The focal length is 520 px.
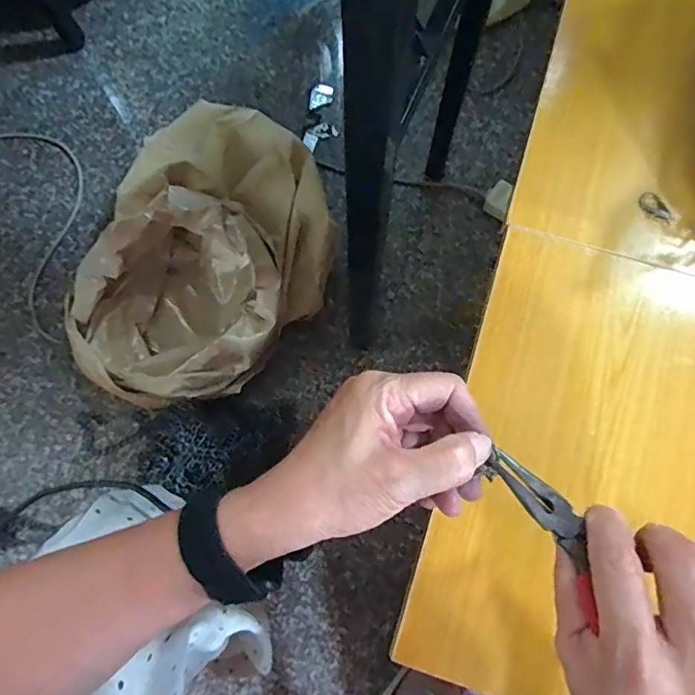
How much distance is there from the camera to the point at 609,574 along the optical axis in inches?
8.65

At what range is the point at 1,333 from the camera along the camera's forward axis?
887 millimetres

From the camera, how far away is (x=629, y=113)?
397 millimetres

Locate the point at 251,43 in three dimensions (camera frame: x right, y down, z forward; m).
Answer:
(-0.192, -0.609, 1.034)

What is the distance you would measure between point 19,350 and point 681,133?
95.3 centimetres

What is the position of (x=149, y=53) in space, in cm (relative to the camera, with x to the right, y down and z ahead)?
(-39.5, -58.4, 102.7)

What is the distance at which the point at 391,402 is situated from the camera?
25.4 centimetres

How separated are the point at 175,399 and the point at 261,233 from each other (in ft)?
0.946

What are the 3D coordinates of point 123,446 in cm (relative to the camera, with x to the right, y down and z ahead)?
(-35.9, 15.9, 82.8)

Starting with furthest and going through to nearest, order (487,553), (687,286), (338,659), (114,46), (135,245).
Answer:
(114,46) → (135,245) → (338,659) → (687,286) → (487,553)

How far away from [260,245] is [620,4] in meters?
0.491

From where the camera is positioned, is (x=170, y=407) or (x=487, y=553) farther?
(x=170, y=407)

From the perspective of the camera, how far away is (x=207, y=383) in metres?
0.805

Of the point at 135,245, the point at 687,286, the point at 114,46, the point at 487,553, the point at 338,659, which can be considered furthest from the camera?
the point at 114,46

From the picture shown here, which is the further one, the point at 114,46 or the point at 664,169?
the point at 114,46

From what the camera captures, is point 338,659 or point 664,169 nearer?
point 664,169

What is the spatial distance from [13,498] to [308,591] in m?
0.488

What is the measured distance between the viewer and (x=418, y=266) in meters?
0.917

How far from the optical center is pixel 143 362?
81.4 cm

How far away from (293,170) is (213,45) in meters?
0.427

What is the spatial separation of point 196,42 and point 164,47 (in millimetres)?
67

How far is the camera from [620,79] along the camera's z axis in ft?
1.334

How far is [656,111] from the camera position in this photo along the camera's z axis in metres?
0.396
